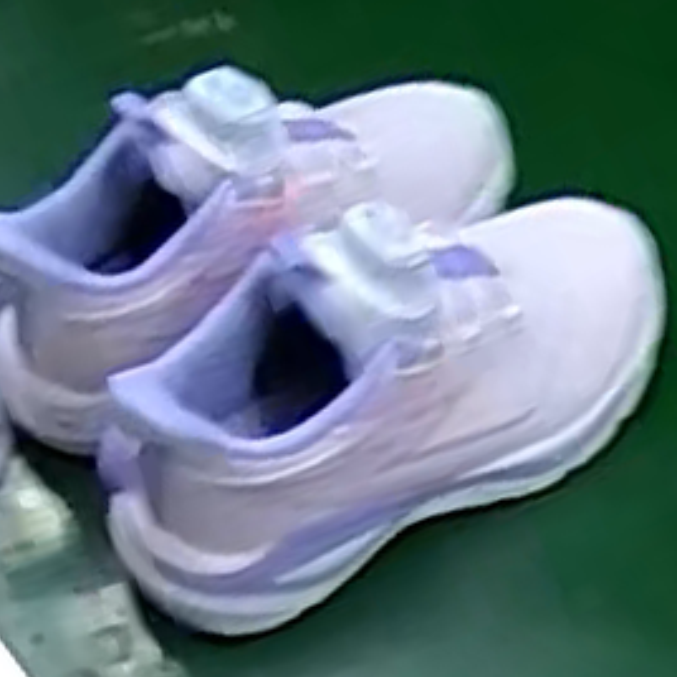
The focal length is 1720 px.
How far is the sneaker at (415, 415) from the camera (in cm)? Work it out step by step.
Edge pixels: (106, 526), (654, 241)
Physical span across the line of sight ≈ 19.8 cm
Apparent span = √((654 − 106)² + (526 − 241)²) = 618 px
Depth = focal length × physical span ÷ apparent span = 1720 × 19.8 ÷ 618 = 55.1 cm
